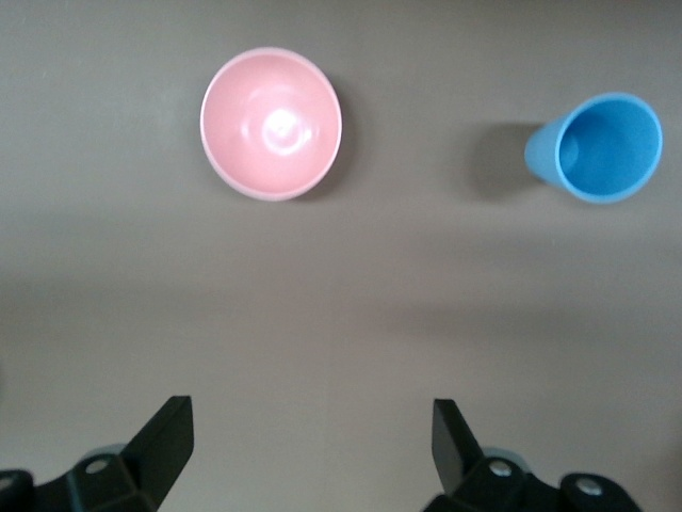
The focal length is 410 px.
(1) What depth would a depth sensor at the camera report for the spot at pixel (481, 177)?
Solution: about 17.3 inches
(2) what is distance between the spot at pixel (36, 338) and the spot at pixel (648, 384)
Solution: about 29.3 inches
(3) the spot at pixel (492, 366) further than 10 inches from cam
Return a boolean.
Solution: true
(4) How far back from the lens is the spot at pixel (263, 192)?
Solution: about 16.1 inches
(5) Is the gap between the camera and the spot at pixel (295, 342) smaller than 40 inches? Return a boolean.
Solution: true
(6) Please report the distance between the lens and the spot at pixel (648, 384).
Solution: about 18.9 inches
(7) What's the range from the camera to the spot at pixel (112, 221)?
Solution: about 18.6 inches
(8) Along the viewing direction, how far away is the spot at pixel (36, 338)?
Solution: about 20.1 inches
